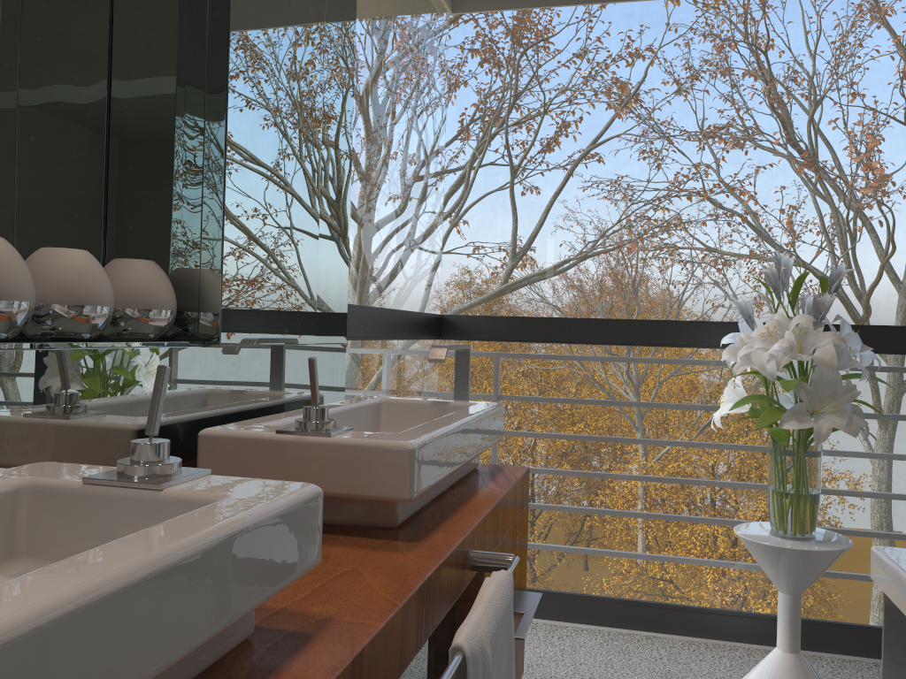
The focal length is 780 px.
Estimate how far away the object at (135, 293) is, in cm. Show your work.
Opposite edges: (139, 259), (139, 339)
True span: about 13.2 cm
Apparent span = 339 - 259 = 80 px
Depth = focal length * true span / apparent span = 780 * 13.2 / 80 = 128.7 cm
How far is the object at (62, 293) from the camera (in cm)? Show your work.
Opposite edges: (68, 247), (68, 339)
True span: about 13.2 cm
Apparent span = 339 - 247 = 92 px
Depth = focal length * true span / apparent span = 780 * 13.2 / 92 = 111.9 cm
